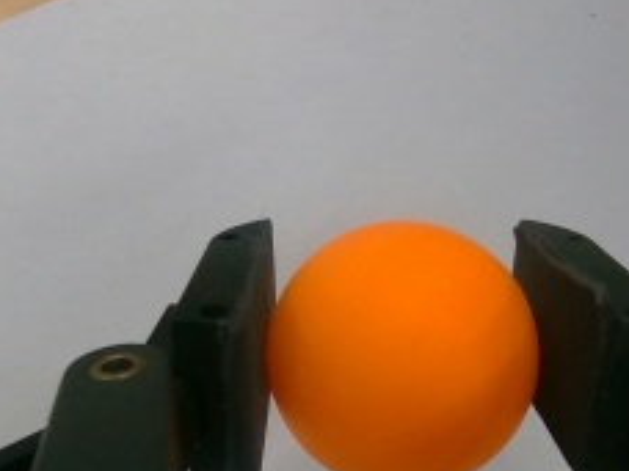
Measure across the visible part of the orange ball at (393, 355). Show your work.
True span ≈ 4.3 cm
Endpoints: (268, 355), (539, 355)
Apparent span = 539 - 268 = 271 px
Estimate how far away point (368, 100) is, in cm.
23.6
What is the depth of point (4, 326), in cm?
16.7
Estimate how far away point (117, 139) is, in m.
0.206
